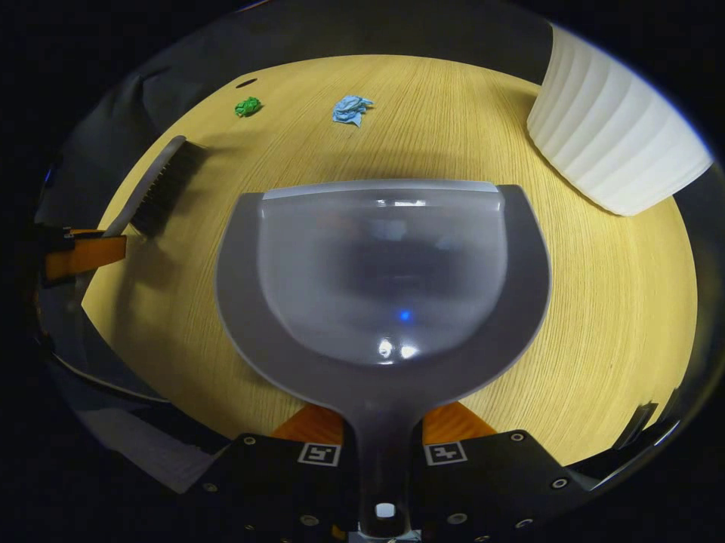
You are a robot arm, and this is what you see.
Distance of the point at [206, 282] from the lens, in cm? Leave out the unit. 18.4
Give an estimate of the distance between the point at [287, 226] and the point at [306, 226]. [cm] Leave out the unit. 1.5
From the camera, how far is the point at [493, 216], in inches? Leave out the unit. 6.3
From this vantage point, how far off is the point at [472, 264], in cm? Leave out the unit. 15.7
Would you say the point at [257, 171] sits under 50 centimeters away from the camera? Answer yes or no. yes
